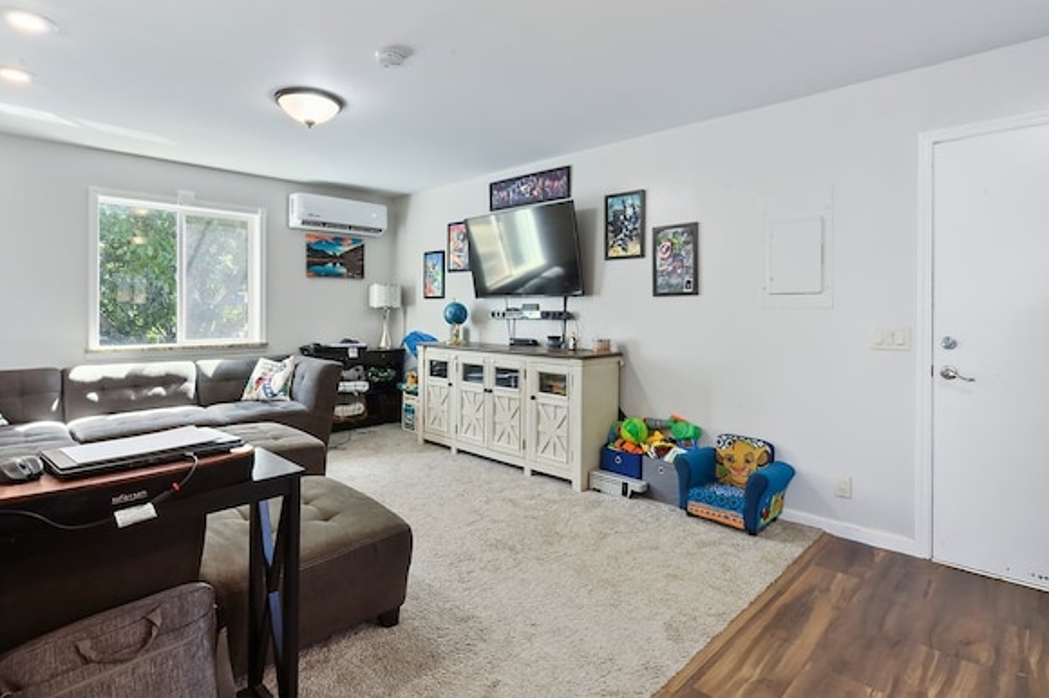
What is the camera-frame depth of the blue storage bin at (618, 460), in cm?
360.2
